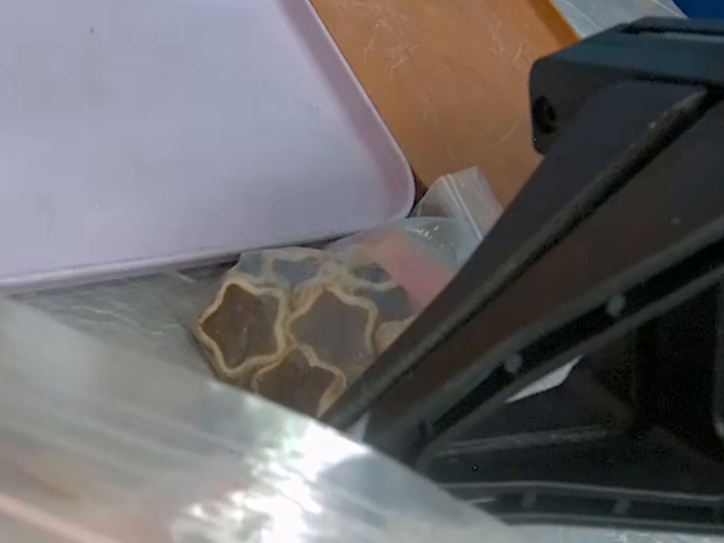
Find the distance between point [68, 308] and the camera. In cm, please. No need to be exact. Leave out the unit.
21
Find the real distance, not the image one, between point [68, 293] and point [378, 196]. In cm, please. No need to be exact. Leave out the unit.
15
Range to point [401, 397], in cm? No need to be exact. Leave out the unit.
11
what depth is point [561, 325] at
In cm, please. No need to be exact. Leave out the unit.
11
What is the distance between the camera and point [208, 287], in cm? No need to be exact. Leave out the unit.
24
